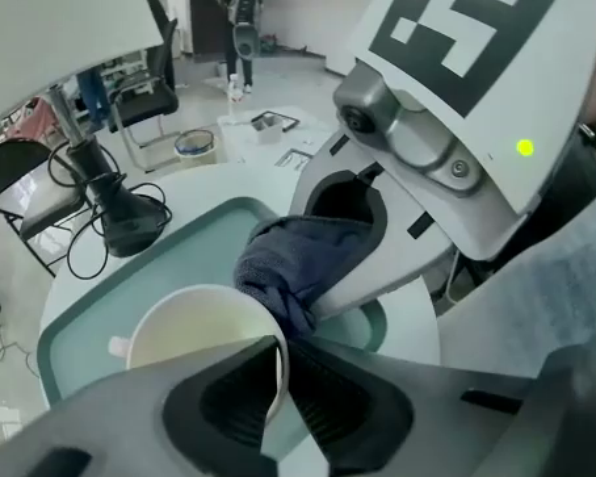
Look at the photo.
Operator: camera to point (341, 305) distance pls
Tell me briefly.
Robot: It's roughly 4.3 inches from the lens.
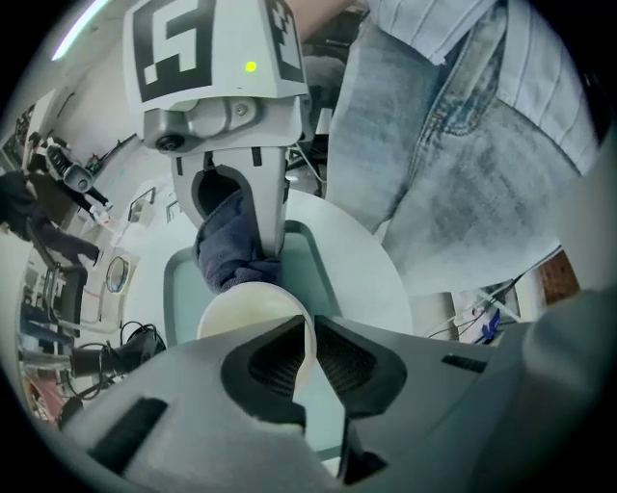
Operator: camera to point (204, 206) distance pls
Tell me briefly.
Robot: It's roughly 4.2 inches from the lens.
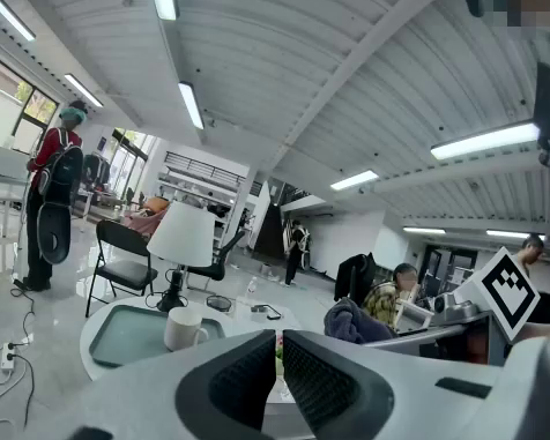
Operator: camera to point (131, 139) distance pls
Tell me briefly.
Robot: It's roughly 156.4 inches from the lens.
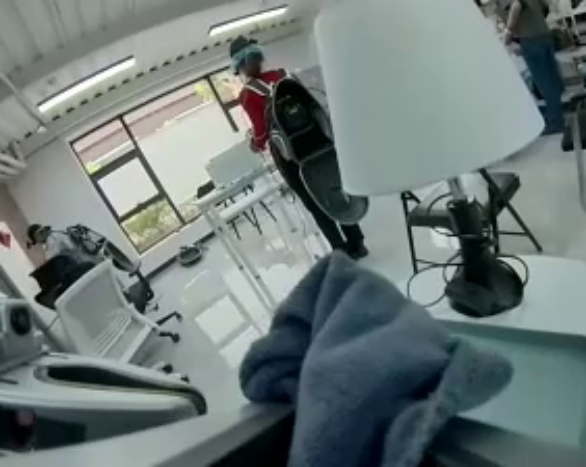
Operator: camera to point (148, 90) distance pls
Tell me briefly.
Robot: It's roughly 161.6 inches from the lens.
